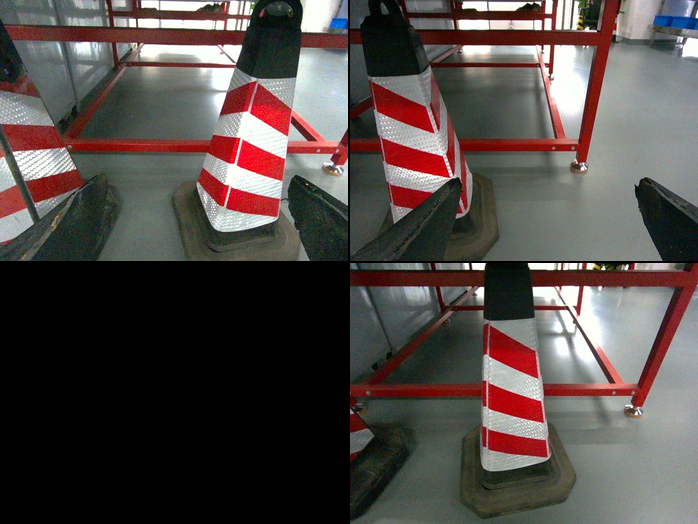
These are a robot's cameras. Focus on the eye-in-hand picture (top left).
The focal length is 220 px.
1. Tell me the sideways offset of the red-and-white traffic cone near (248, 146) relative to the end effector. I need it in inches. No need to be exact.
Right: 6 inches
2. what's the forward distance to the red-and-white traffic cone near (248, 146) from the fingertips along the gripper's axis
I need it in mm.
343 millimeters
